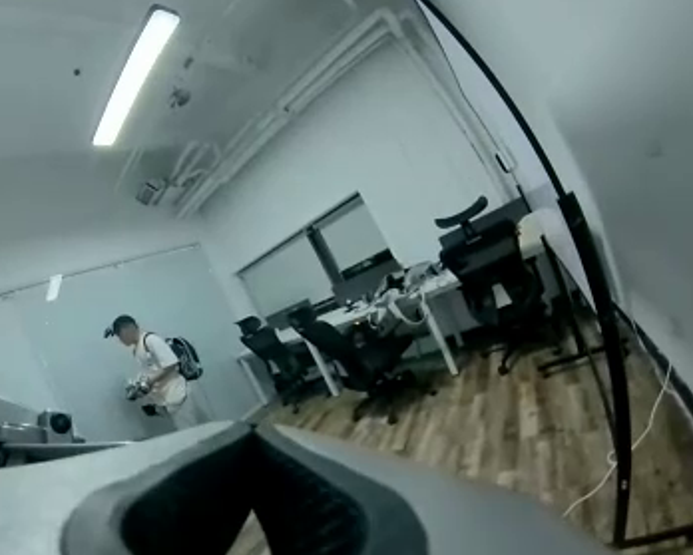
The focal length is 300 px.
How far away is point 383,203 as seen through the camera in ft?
9.324

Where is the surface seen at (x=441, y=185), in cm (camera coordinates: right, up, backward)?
(84.5, 78.6, -264.3)

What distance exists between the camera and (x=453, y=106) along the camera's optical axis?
2428 mm

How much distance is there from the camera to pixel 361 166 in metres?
2.827

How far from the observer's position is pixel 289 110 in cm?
266.7

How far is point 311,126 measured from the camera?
9.414ft

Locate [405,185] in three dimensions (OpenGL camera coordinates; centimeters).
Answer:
(55.0, 82.0, -274.6)

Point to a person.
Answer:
(150, 361)

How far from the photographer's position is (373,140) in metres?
2.738

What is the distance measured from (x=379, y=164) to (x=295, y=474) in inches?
114.98

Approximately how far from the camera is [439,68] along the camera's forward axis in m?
2.395

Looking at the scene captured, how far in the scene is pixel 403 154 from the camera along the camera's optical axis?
2686 millimetres

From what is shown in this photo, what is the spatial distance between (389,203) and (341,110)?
1026 mm
